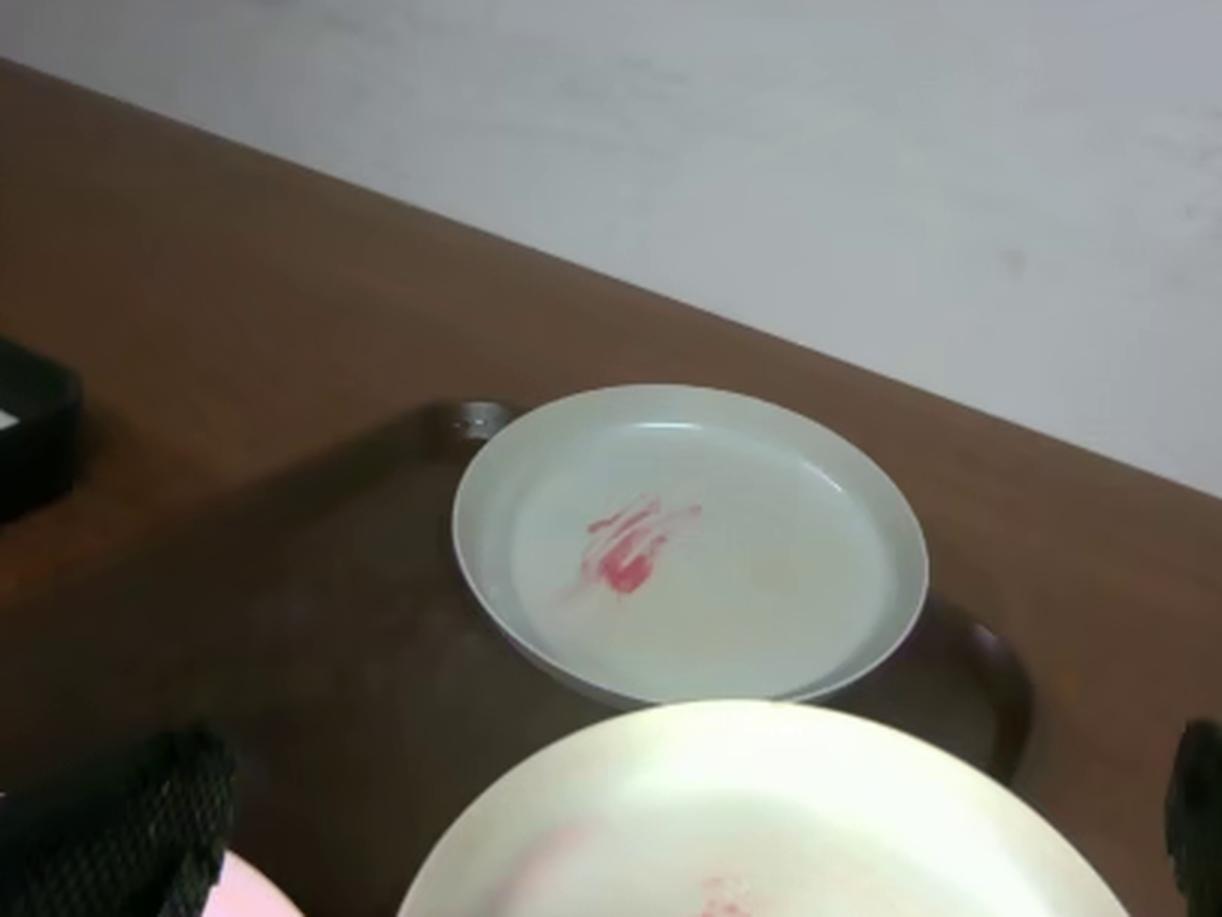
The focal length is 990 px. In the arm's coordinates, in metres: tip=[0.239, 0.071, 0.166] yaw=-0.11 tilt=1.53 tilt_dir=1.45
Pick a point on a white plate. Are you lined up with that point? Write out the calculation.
White plate: pixel (778, 845)
Where the gripper would land, going straight down: below the image
Gap right in the image ≈ 0.061 m
Gap up in the image ≈ 0.140 m
Image right, in the arm's axes = (cos(yaw), sin(yaw)) = (cos(-0.11), sin(-0.11)) = (0.994, -0.110)
Image up, in the arm's axes = (-sin(yaw), cos(yaw)) = (0.110, 0.994)
Move = gap right * image right + gap up * image up = 0.061 * (0.994, -0.110) + 0.140 * (0.110, 0.994) = (0.076, 0.132) m
Goal = tip + move = (0.239, 0.071) + (0.076, 0.132) = (0.315, 0.203) m
Length of the move = sqrt(0.076^2 + 0.132^2) = 0.152 m
Lined up (within 0.02 m)? 0.152 >= 0.02, so no
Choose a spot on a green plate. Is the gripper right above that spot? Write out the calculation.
Green plate: pixel (691, 540)
Where the gripper would land, going straight down: below the image
Gap right in the image ≈ 0.031 m
Gap up in the image ≈ 0.290 m
Image right, in the arm's axes = (cos(yaw), sin(yaw)) = (cos(-0.11), sin(-0.11)) = (0.994, -0.110)
Image up, in the arm's axes = (-sin(yaw), cos(yaw)) = (0.110, 0.994)
Move = gap right * image right + gap up * image up = 0.031 * (0.994, -0.110) + 0.290 * (0.110, 0.994) = (0.063, 0.285) m
Goal = tip + move = (0.239, 0.071) + (0.063, 0.285) = (0.302, 0.356) m
Length of the move = sqrt(0.063^2 + 0.285^2) = 0.292 m
Lined up (within 0.02 m)? 0.292 >= 0.02, so no
